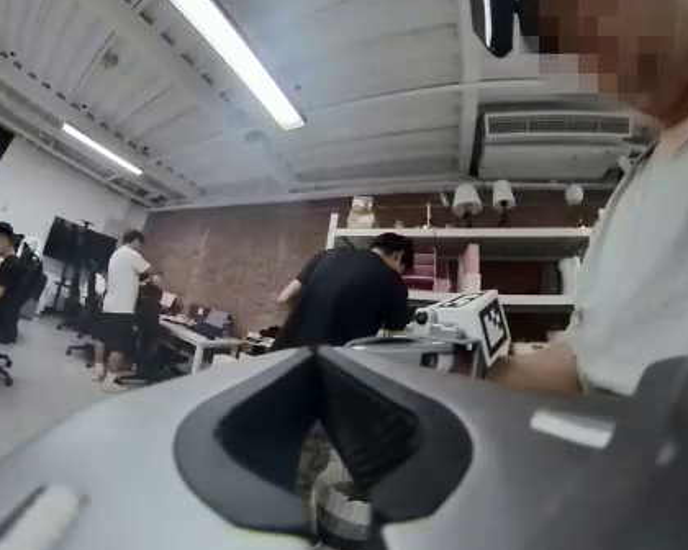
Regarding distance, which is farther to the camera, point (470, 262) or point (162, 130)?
point (162, 130)

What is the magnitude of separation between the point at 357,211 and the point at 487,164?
123.3 cm

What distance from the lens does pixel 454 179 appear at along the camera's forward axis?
2231 millimetres

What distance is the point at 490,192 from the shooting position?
2167mm

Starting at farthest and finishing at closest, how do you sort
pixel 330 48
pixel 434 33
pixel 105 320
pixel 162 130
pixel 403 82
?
pixel 162 130 > pixel 105 320 > pixel 403 82 > pixel 330 48 > pixel 434 33

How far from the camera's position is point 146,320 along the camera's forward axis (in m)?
2.024

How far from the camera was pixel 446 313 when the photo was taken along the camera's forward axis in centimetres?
28.8

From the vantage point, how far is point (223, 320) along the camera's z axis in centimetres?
253.7

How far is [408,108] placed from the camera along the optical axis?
1728mm

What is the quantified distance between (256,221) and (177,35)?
2.285m

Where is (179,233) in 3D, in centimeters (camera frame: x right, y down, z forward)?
(-275.0, -62.1, 354.8)

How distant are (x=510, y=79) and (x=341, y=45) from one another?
4.075ft

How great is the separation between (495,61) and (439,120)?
683 mm

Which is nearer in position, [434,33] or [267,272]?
[434,33]

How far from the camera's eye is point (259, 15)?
3.165ft

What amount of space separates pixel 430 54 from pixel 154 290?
3107 mm

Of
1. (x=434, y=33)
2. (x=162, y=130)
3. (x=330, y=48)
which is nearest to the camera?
(x=434, y=33)

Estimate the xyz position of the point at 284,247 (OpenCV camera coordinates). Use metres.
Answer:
(-0.696, -0.308, 2.820)

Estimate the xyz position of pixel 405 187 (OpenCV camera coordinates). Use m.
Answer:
(0.646, -0.876, 2.407)

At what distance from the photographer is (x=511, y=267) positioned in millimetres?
1924

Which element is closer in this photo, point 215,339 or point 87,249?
point 215,339

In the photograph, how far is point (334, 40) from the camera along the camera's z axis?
116.4 centimetres

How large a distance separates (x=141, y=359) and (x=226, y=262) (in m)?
1.558
